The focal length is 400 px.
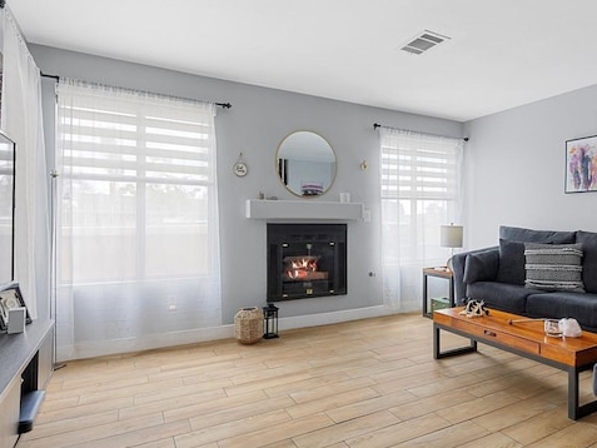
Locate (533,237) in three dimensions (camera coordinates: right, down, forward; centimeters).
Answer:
(241, 13, 387)

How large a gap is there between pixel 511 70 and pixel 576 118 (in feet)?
3.49

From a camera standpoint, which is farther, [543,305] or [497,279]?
[497,279]

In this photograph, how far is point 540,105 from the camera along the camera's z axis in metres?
4.16

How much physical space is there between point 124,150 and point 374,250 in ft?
8.92

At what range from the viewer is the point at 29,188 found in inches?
109

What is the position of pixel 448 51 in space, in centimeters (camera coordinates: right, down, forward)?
(119, -136, 304)

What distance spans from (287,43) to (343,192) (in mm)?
1802

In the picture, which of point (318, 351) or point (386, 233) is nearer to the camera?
point (318, 351)

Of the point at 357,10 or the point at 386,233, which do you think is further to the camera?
the point at 386,233

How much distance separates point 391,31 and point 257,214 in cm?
197

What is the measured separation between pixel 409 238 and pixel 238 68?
8.80ft

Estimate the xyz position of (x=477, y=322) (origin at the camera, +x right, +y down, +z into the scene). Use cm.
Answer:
(130, 71, 278)

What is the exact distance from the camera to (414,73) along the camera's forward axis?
3.51m

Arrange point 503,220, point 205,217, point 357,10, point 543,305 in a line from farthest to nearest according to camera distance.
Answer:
point 503,220 > point 205,217 > point 543,305 > point 357,10

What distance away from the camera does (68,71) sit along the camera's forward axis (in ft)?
11.0

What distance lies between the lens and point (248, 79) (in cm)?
384

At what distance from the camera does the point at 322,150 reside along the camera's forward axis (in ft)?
14.1

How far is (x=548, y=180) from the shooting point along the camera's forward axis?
4074mm

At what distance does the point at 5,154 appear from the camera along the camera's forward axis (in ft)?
6.91

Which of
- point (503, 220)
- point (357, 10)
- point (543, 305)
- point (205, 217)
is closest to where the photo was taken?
point (357, 10)

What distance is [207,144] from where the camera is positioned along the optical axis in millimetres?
3760

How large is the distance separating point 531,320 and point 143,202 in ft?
10.5
